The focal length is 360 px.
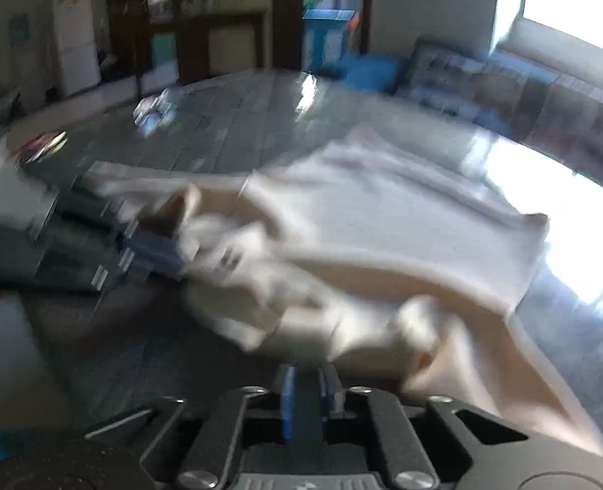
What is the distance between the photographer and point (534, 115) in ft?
4.758

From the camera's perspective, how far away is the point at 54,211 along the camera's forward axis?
0.189 m

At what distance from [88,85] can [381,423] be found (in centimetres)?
496.5

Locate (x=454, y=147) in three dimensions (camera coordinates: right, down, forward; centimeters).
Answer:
(23.6, -15.6, 52.7)

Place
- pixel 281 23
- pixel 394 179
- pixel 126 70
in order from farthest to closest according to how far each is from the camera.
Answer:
pixel 126 70 > pixel 281 23 > pixel 394 179

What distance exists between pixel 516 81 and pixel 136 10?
400.7 centimetres

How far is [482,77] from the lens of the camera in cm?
154.9

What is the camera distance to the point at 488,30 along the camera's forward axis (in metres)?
1.617

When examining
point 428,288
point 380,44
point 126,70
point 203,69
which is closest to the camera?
point 428,288

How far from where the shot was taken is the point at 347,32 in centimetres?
326.3

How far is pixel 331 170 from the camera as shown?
43.7 centimetres

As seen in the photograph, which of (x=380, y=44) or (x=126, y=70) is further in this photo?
(x=126, y=70)

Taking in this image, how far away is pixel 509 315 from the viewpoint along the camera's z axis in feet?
0.794

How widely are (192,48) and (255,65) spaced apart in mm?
677

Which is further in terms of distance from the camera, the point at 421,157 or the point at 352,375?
the point at 421,157

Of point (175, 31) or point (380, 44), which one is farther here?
point (175, 31)

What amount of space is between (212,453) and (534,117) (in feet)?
6.264

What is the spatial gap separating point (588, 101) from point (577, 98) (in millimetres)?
60

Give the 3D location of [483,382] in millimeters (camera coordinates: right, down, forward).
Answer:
(122, 90, 214)

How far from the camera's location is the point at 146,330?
0.810 feet

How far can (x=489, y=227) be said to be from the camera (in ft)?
1.182

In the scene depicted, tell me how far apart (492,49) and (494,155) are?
1712mm

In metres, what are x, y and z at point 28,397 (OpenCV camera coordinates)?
(-0.196, 0.102, 0.195)
